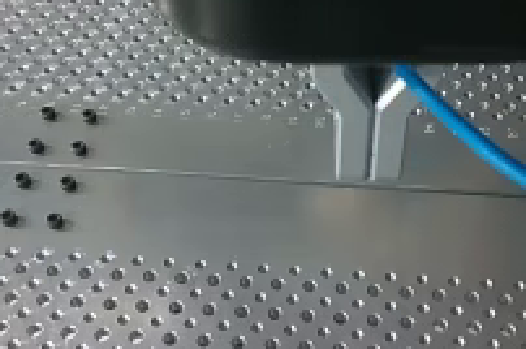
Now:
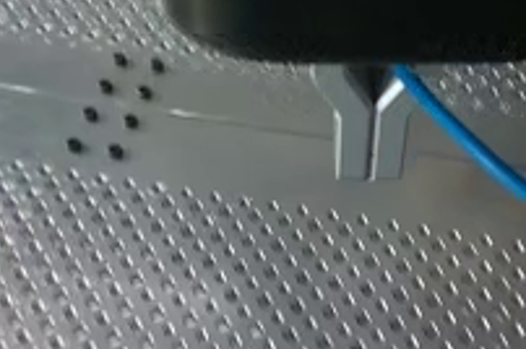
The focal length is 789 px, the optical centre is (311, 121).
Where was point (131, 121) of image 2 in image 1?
[69, 183]
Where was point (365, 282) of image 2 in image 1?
[336, 339]
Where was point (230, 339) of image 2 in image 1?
out of view
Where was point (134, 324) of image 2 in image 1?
out of view
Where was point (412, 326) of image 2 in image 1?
out of view
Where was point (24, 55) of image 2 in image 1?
out of view
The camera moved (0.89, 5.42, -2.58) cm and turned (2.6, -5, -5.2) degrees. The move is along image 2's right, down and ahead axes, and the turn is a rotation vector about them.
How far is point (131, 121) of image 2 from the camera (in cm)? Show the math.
Same point in image 1: (69, 183)
Lens distortion: small
With the camera's turn undone = (69, 183) rotated by (-2.6, 5, 5.2) degrees = (136, 199)
Parallax in y = 199 - 121 = 78 px
Pixels from centre = 199 - 121 = 78 px
Depth = (focal length · move down - pixels from centre · move ahead) / parallax = (789 · 5.42 - 78 · (-2.58)) / 78 = (4276.38 - (-201.24)) / 78 = 4477.62 / 78 = 57.4 cm
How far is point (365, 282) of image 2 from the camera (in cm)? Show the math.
Same point in image 1: (336, 339)
Lens distortion: small
With the camera's turn undone = (336, 339) rotated by (-2.6, 5, 5.2) degrees = (384, 384)
Parallax in y = 384 - 282 = 102 px
Pixels from centre = 384 - 121 = 263 px
Depth = (focal length · move down - pixels from centre · move ahead) / parallax = (789 · 5.42 - 263 · (-2.58)) / 102 = (4276.38 - (-678.54)) / 102 = 4954.92 / 102 = 48.6 cm
